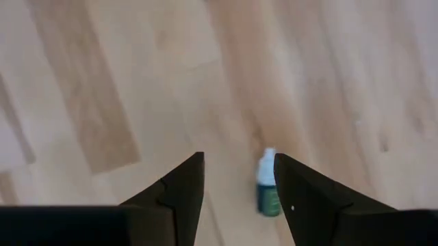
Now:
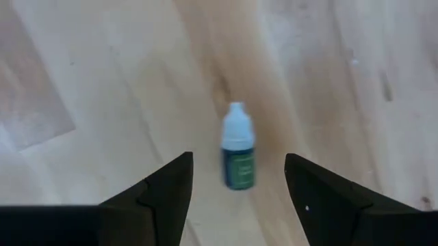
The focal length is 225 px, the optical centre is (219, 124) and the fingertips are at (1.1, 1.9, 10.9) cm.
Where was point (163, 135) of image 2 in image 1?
[211, 172]
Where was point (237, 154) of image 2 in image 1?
[269, 188]
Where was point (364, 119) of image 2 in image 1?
[367, 165]
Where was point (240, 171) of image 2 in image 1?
[272, 202]
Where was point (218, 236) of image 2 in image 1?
out of view
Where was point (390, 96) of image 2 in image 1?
[386, 148]
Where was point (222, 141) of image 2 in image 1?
[257, 178]
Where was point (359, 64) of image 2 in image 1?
[362, 123]
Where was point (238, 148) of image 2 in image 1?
[270, 184]
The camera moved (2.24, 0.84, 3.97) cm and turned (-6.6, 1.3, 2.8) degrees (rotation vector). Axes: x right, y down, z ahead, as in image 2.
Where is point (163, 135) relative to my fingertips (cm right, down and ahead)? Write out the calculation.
Match in image 1: (211, 172)
Lens distortion: small
Without the rotation = (211, 172) rotated by (6.6, -1.3, -2.8) degrees = (208, 146)
Shift in x = 208 - 163 = 45 px
Pixels from centre = 208 - 219 = -11 px
Depth = (focal length · move right - pixels from centre · move ahead) / shift = (225 · 2.24 - (-11) · 3.97) / 45 = (504 - (-43.67)) / 45 = 547.67 / 45 = 12.2 cm
Right of the camera = (x - centre x) · depth / focal length = (163 - 219) · 12.2 / 225 = -3.0 cm
Down from the camera = (y - centre y) · depth / focal length = (135 - 124) · 12.2 / 225 = 0.6 cm
Offset = (right, down, depth) - fingertips = (-3.0, 0.6, 12.2) - (1.1, 1.9, 10.9) = (-4.1, -1.3, 1.3) cm
Between the fingers? no
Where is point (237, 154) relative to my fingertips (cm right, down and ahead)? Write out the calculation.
Match in image 1: (269, 188)
Lens distortion: small
Without the rotation = (269, 188) rotated by (6.6, -1.3, -2.8) degrees = (265, 158)
Shift in x = 265 - 237 = 28 px
Pixels from centre = 265 - 219 = 46 px
Depth = (focal length · move right - pixels from centre · move ahead) / shift = (225 · 2.24 - 46 · 3.97) / 28 = (504 - 182.62) / 28 = 321.38 / 28 = 11.5 cm
Right of the camera = (x - centre x) · depth / focal length = (237 - 219) · 11.5 / 225 = 0.9 cm
Down from the camera = (y - centre y) · depth / focal length = (154 - 124) · 11.5 / 225 = 1.5 cm
Offset = (right, down, depth) - fingertips = (0.9, 1.5, 11.5) - (1.1, 1.9, 10.9) = (-0.2, -0.4, 0.6) cm
Between the fingers? maybe
